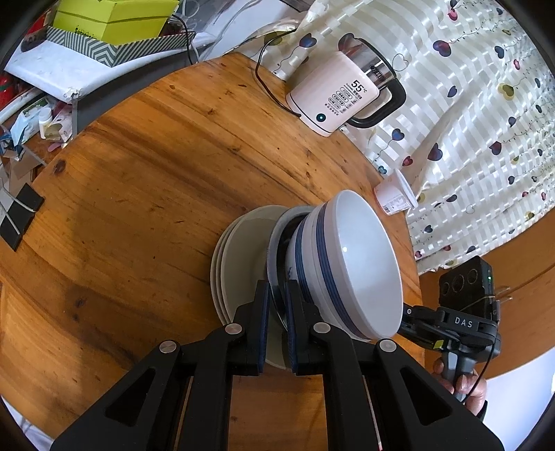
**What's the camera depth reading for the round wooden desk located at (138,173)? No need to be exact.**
Around 16 cm

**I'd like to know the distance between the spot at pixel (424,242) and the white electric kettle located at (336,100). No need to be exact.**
Around 95 cm

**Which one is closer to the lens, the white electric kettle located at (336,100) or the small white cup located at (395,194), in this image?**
The white electric kettle

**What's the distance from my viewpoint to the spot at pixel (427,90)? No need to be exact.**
Around 42 cm

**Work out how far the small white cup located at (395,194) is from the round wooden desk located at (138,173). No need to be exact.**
Around 53 cm

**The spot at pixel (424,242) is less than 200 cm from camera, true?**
Yes

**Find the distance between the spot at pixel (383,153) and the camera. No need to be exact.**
Around 65 cm

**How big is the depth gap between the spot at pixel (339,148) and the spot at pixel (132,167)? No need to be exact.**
Around 34 cm

